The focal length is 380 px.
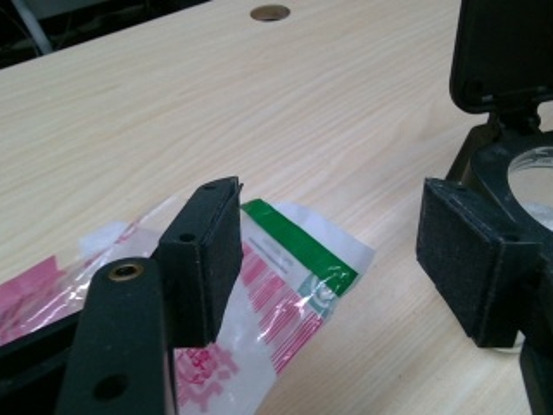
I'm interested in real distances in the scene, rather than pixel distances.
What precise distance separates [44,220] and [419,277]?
252mm

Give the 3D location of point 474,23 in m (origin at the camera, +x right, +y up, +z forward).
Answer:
(0.080, 0.075, 0.146)

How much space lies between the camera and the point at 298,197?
26.3cm

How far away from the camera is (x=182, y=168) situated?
29.2 centimetres

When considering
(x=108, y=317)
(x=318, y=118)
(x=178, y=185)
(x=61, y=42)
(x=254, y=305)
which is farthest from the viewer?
(x=61, y=42)

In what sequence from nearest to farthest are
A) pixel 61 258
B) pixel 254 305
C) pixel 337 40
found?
pixel 254 305 → pixel 61 258 → pixel 337 40

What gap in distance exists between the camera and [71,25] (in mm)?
1777

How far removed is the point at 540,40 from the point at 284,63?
0.860 feet

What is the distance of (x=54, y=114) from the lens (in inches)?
13.84

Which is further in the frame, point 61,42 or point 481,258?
point 61,42

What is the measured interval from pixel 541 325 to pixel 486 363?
0.464 feet

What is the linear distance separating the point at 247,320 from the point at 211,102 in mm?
241

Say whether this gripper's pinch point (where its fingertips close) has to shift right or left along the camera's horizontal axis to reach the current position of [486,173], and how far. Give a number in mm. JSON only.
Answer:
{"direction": "right", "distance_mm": 71}

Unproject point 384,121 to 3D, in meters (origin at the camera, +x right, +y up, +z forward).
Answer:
(0.091, 0.072, 0.310)

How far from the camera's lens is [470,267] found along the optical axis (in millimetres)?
79

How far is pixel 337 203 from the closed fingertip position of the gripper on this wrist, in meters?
0.149

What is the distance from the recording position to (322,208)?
0.838 ft

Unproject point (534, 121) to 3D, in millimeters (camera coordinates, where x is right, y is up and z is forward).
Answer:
(127, 42, 173)

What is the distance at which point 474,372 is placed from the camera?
0.589 ft

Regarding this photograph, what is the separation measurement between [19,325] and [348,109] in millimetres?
269

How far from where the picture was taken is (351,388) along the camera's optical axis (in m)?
0.181

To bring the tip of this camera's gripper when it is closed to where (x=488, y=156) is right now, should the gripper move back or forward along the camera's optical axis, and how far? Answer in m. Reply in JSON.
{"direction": "forward", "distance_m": 0.050}

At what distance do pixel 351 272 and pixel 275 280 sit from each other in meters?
0.033

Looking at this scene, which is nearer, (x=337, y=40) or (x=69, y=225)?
(x=69, y=225)

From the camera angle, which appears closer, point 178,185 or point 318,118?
point 178,185

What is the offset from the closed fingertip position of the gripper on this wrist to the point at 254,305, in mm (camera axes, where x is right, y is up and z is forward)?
(-27, -39, 47)

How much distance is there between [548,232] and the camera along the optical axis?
126 millimetres
